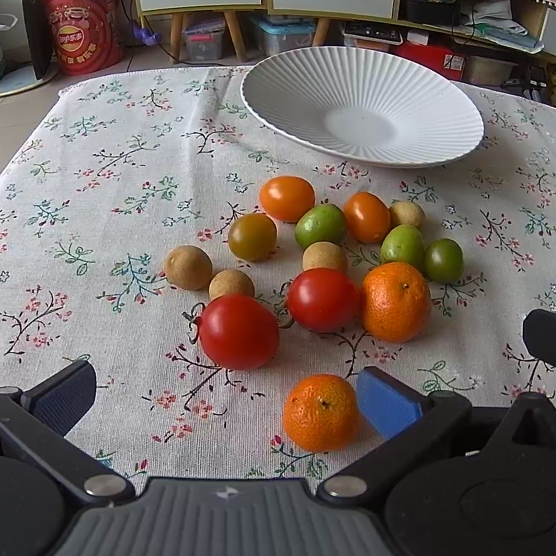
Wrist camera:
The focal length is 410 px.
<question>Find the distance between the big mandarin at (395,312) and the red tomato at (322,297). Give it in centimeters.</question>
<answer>3.8 cm</answer>
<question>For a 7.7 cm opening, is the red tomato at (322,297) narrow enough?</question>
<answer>yep</answer>
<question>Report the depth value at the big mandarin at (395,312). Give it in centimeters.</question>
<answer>19.1 cm</answer>
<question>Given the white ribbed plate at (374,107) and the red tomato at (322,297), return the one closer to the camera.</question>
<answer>the red tomato</answer>
